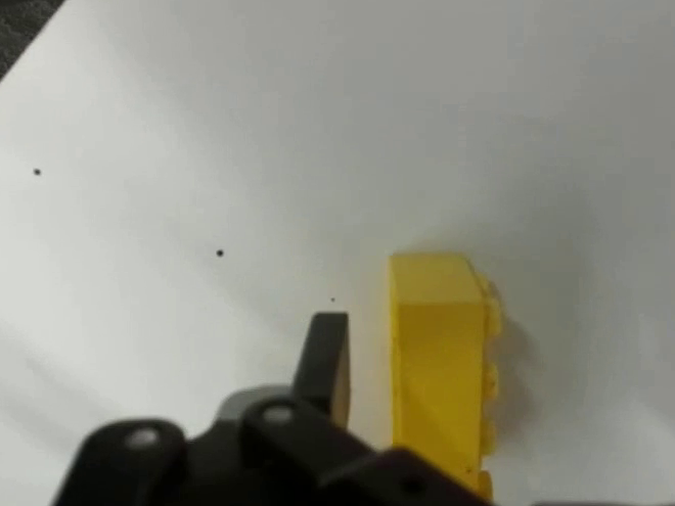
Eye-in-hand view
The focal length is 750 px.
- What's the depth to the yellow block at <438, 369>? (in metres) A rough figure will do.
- approximately 0.16 metres
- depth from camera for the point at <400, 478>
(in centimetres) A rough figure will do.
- approximately 9 centimetres
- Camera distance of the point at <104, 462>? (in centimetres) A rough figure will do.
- approximately 10 centimetres
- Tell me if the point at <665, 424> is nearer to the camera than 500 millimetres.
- yes
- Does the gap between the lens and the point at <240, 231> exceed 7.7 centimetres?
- yes
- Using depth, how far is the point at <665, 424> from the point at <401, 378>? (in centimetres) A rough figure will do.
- approximately 9 centimetres
